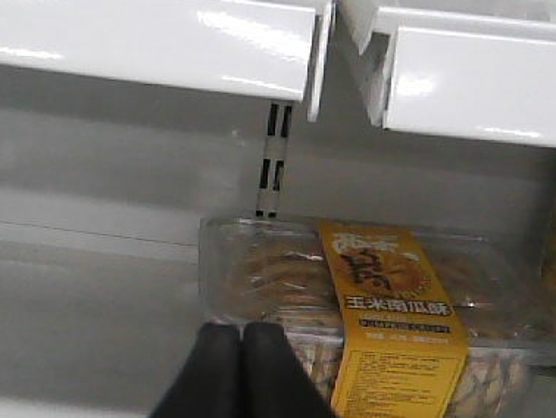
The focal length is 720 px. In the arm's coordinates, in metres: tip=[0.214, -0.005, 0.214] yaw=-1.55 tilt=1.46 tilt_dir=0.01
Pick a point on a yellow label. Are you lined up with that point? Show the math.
Yellow label: at (406, 336)
Where the gripper would land if lowered straight down: below the image
Error right in the image ≈ 0.117 m
Error up in the image ≈ 0.245 m
Image right, in the arm's axes = (cos(yaw), sin(yaw)) = (cos(-1.55), sin(-1.55)) = (0.021, -1.000)
Image up, in the arm's axes = (-sin(yaw), cos(yaw)) = (1.000, 0.021)
Move = error right * image right + error up * image up = 0.117 * (0.021, -1.000) + 0.245 * (1.000, 0.021) = (0.247, -0.112) m
New position = tip + move = (0.214, -0.005) + (0.247, -0.112) = (0.461, -0.117) m
Length of the move = sqrt(0.247^2 + (-0.112)^2) = 0.271 m
Lined up (within 0.02 m)? 0.271 >= 0.02, so no
